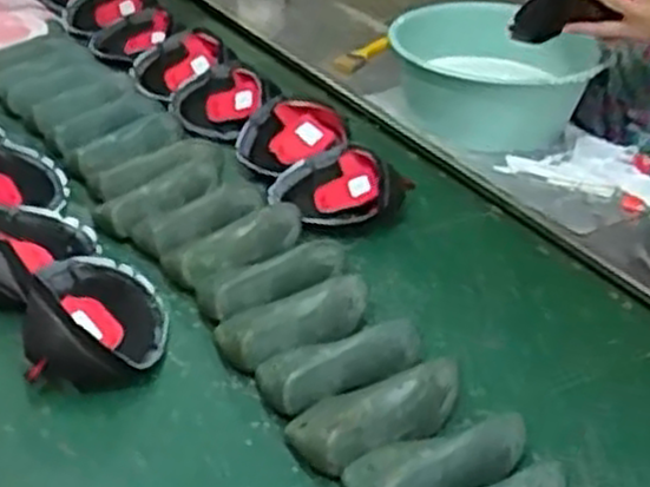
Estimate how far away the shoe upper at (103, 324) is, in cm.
92.9
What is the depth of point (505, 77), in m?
1.317
